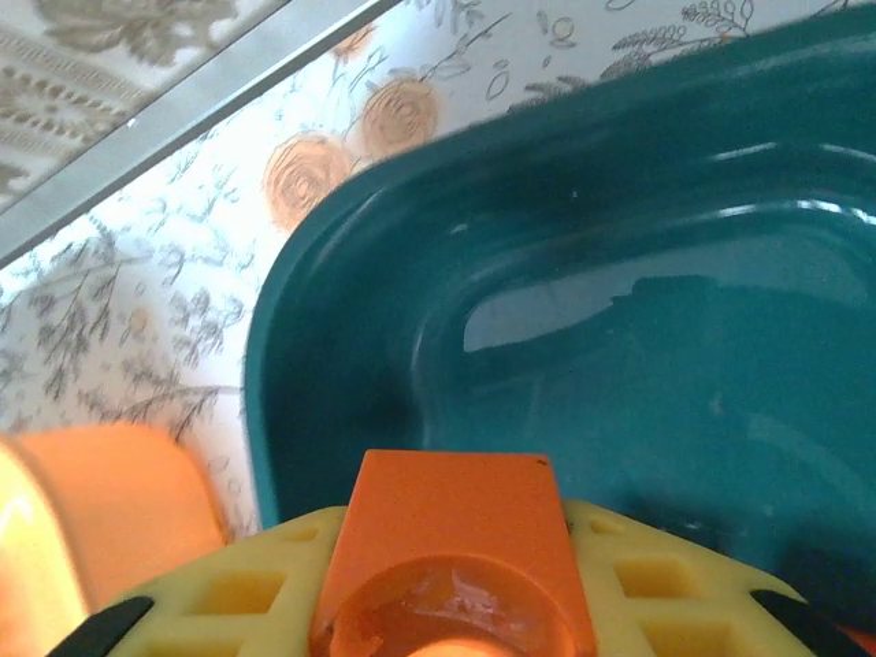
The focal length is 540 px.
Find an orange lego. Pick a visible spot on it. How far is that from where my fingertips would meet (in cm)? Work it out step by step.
Where the fingertips would meet: at (448, 531), depth ~ 9.3 cm
Orange lego: at (455, 561), depth ~ 6.5 cm
Forward = object depth - fingertip depth = 6.5 - 9.3 = -2.8 cm
Right of the fingertips ~ 0.0 cm
Down from the fingertips ~ -0.7 cm
Straight-line distance = sqrt(forward**2 + right**2 + down**2) = sqrt((-2.8)**2 + 0.0**2 + (-0.7)**2) = 2.9 cm
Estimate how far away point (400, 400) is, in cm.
16.3
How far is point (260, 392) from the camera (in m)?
0.118
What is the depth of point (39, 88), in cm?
21.0
